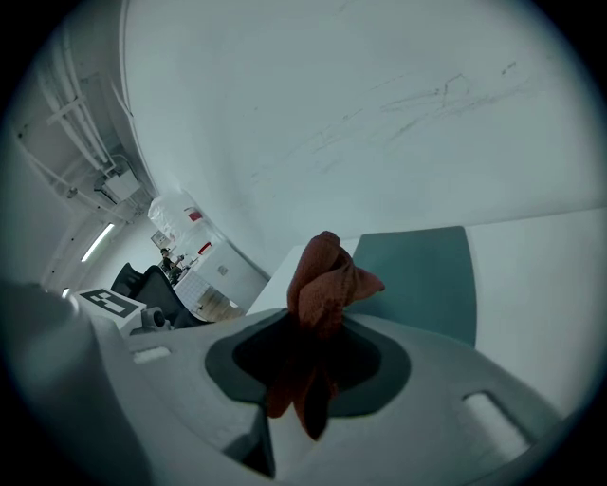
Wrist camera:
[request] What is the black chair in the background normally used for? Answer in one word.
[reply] Sitting
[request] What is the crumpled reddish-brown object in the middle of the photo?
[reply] It looks like a piece of cloth.
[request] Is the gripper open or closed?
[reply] The gripper is closed on the item it is holding.
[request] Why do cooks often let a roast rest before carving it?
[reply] Resting helps the meat keep more of its juices when it is cut.
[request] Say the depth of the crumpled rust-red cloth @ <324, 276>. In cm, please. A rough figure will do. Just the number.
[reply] 10
